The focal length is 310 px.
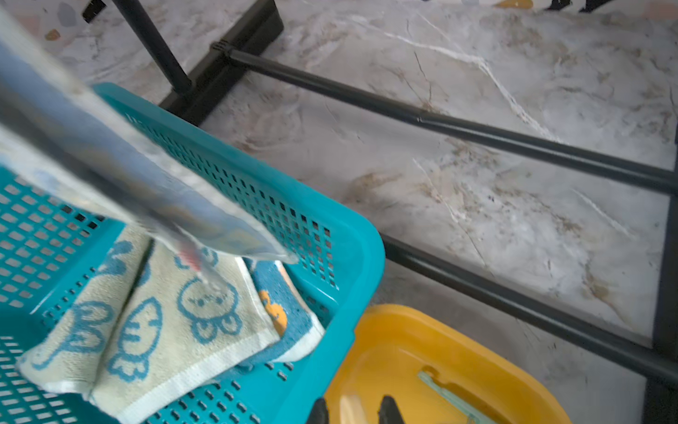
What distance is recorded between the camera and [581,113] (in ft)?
1.119

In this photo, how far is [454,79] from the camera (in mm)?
398

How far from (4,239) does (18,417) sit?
157 mm

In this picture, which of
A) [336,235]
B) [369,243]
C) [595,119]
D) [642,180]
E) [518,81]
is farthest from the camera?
[518,81]

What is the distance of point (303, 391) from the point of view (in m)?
0.162

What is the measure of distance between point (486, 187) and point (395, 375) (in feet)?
0.640

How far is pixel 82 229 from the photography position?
353mm

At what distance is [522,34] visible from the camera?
419 mm

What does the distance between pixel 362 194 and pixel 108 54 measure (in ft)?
1.717

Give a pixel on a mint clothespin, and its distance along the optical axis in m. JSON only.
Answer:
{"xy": [471, 423], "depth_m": 0.219}

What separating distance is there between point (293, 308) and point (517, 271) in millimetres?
202

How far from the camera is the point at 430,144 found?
35.6 centimetres

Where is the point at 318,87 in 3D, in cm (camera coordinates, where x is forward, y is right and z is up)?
(40.1, -2.4, 14.1)

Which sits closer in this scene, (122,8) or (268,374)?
(268,374)

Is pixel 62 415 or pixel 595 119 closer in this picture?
pixel 62 415

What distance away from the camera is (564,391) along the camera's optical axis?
0.221 m

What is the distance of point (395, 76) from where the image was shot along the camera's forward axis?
42.1 centimetres

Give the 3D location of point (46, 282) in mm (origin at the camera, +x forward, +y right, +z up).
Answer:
(339, -304, -70)
